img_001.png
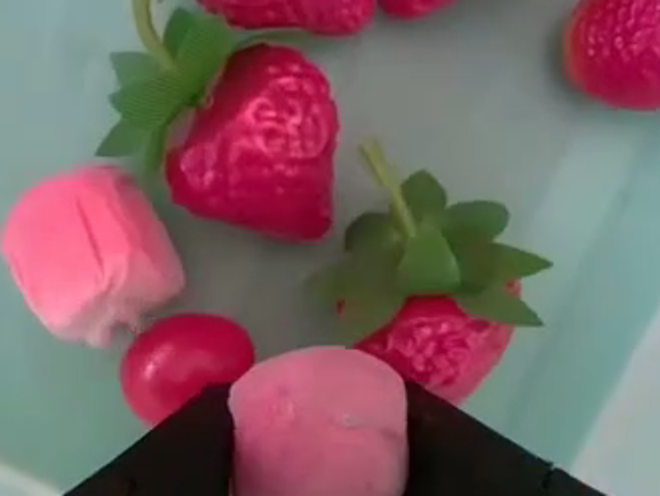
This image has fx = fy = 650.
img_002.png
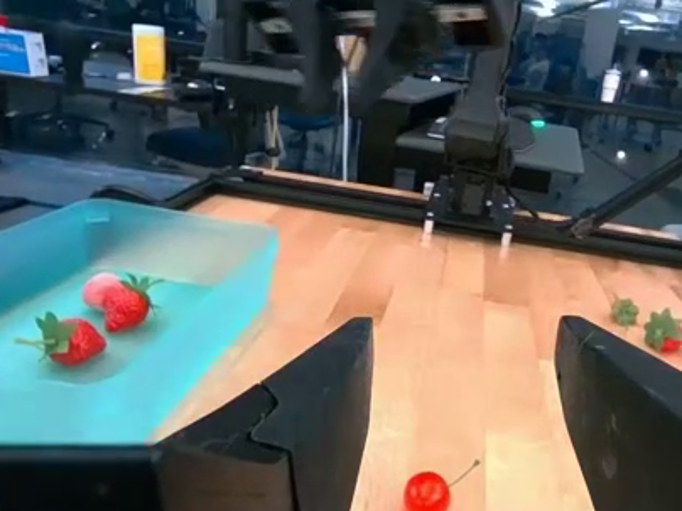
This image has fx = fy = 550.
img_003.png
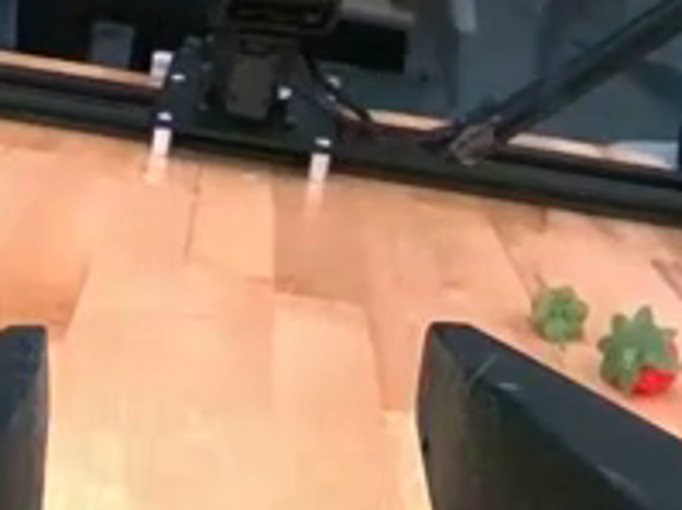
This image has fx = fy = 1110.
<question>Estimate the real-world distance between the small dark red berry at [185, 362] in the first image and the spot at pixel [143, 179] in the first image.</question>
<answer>4.1 cm.</answer>
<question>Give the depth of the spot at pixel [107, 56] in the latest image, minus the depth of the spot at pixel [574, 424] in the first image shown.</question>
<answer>98.6 cm.</answer>
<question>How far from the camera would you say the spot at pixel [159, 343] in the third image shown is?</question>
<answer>50.5 cm.</answer>
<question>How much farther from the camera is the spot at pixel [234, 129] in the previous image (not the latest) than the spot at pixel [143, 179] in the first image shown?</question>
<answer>248.5 cm.</answer>
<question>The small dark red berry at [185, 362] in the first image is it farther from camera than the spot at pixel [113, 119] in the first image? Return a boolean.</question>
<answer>False</answer>
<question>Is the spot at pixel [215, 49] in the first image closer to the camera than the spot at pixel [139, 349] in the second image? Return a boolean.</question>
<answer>True</answer>
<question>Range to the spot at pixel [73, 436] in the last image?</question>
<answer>42.2 cm.</answer>
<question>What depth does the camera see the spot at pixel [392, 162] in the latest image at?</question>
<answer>80.1 cm.</answer>
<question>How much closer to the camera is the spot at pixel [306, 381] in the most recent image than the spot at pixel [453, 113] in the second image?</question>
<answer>18.0 cm.</answer>
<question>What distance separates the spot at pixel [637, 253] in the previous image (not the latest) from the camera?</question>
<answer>72.7 cm.</answer>
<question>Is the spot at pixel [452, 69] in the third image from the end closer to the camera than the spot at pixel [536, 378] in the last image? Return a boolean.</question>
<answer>False</answer>
